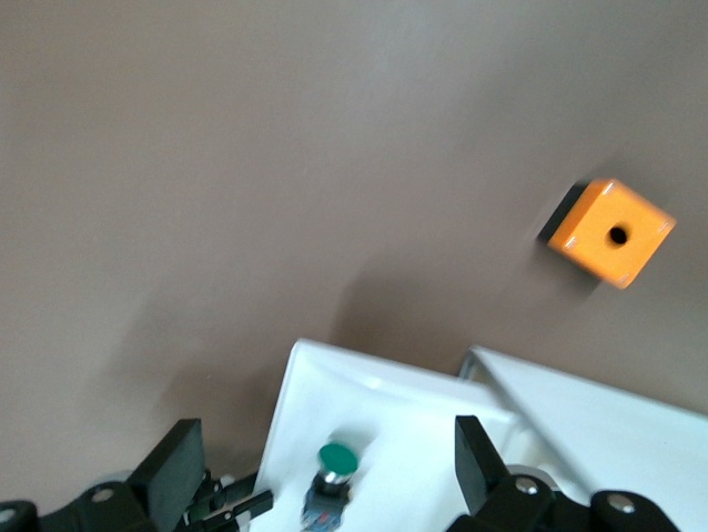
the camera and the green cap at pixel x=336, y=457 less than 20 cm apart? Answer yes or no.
no
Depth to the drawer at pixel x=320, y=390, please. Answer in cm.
Estimated at 40.2 cm.
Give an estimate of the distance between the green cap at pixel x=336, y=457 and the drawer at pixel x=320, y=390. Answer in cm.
Somewhere around 6.0 cm.
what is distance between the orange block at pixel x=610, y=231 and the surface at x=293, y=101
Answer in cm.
They're about 33.6 cm apart.
